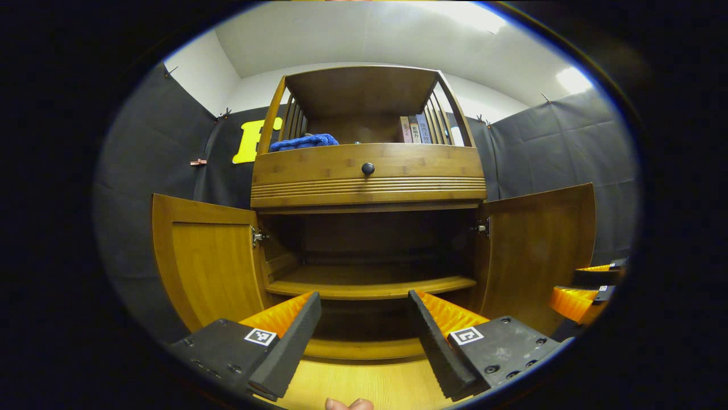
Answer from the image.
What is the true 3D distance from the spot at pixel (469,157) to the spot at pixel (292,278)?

Close to 0.622m.

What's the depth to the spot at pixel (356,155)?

Looks like 0.389m.

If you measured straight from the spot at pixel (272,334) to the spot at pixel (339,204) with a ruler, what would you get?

~0.323m

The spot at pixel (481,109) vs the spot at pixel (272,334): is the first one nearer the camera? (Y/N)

N

